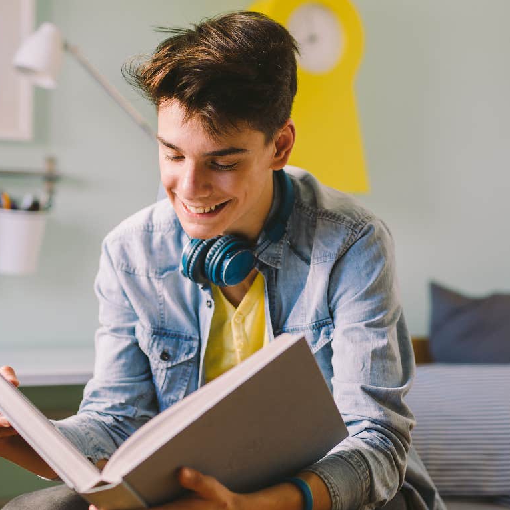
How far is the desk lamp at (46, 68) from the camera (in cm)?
181.0
